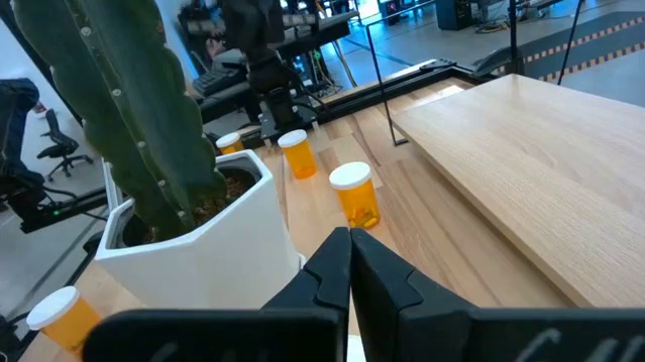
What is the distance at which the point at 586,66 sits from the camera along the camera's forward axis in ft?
7.858

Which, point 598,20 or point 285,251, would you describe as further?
point 598,20

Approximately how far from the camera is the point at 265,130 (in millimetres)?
708

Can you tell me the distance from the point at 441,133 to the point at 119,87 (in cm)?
34.5

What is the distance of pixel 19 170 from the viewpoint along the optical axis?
0.685 meters

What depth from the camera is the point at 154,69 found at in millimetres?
191

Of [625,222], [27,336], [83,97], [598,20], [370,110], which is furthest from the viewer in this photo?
[598,20]

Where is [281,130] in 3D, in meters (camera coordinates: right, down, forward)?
(-0.088, -0.106, 0.694)

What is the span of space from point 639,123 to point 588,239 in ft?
0.555

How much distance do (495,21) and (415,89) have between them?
12.081 ft

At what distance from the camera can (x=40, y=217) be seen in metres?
0.712

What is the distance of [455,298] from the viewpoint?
2.42 inches

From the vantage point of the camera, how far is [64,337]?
1.030ft

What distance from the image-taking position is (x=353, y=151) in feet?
1.792

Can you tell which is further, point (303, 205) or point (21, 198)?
point (21, 198)

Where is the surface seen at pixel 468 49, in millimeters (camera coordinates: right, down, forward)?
(1322, -1185, 2962)

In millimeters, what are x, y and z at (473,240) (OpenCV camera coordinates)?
(142, 56, 306)

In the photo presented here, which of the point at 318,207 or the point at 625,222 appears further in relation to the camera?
the point at 318,207

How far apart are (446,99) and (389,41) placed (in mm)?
4186

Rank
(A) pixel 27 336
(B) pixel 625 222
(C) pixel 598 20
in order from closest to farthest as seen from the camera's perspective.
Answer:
(B) pixel 625 222 < (A) pixel 27 336 < (C) pixel 598 20

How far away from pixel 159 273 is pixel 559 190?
1.003ft

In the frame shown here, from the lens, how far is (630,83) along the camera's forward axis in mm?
2046

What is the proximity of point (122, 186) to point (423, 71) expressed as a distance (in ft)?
2.280
